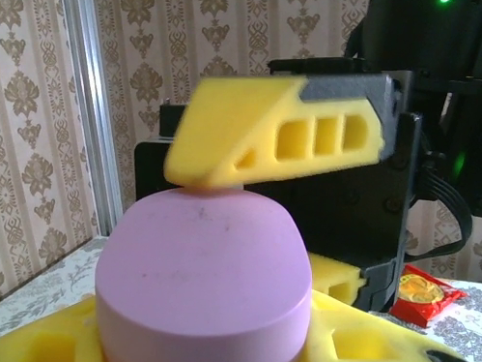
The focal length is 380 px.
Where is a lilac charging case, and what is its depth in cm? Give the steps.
Location: (203, 275)
Endpoints: (97, 297), (310, 297)
Span in pixels = 310 - 97 = 213 px
True span ~ 3.4 cm
Depth = focal length * true span / span in pixels = 380 * 3.4 / 213 = 6.1 cm
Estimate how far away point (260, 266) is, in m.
0.063
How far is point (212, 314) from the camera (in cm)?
5.4
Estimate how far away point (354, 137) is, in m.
0.110
